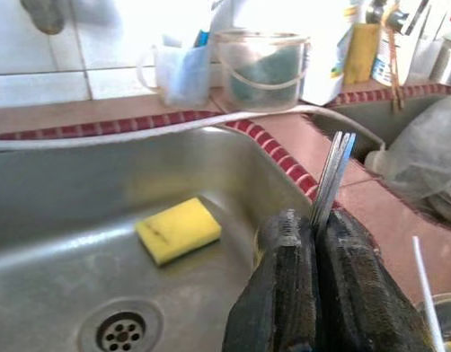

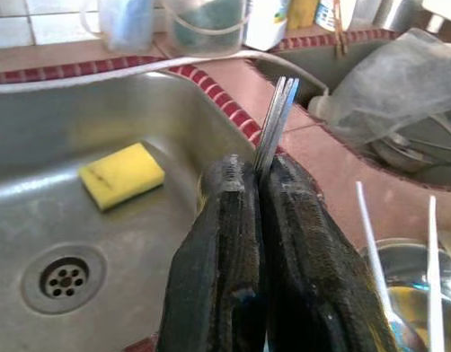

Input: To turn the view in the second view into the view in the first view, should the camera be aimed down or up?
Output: up
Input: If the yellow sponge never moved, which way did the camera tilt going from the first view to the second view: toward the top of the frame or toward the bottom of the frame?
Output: toward the bottom of the frame
